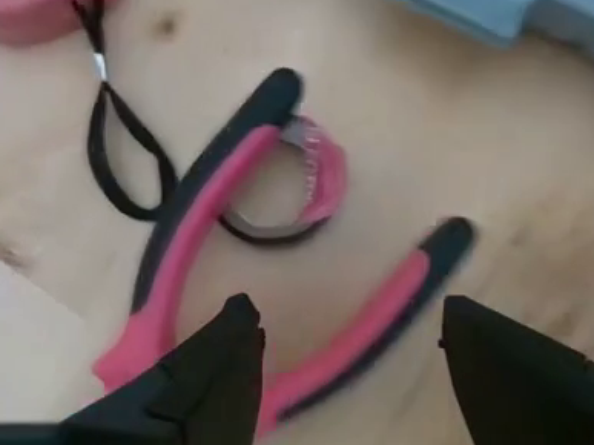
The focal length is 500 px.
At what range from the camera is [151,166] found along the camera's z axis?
6.37 inches

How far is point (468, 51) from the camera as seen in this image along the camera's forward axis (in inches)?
6.69

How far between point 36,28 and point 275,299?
118 mm

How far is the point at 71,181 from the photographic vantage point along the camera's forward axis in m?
0.161

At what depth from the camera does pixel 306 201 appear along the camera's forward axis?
16.0 cm

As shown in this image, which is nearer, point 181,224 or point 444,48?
point 181,224

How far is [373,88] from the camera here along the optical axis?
0.549ft

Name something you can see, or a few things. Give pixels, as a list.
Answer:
- small pink-rimmed ring (298, 191)

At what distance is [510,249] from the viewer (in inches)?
6.31

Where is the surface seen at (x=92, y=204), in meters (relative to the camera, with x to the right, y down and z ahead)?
(-0.065, -0.006, 0.160)

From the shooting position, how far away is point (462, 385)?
0.301ft

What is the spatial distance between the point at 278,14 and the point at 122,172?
7.5 cm

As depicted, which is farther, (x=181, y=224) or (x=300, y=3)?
(x=300, y=3)

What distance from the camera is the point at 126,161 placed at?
0.162 meters

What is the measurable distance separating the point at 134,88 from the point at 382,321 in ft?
0.360

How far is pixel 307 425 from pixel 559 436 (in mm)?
99

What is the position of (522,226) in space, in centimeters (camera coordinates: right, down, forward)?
(7.4, 0.1, 16.1)
